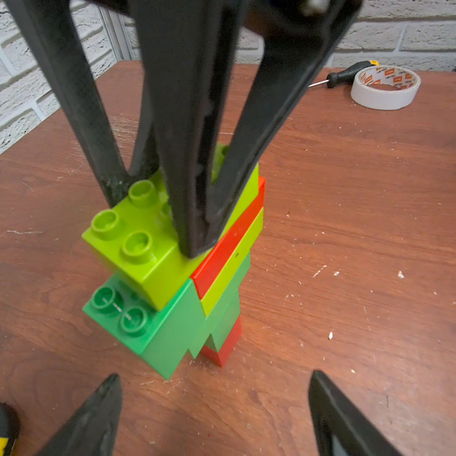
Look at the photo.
The forward distance from the fingertips along the tool axis to the tape roll at (376, 98) is 0.361 meters.
Compared with the jaws, the tape roll at (376, 98) is off to the right.
In end-effector coordinates, the vertical delta from the gripper's pointing axis to the tape roll at (376, 98) is 0.086 meters up.
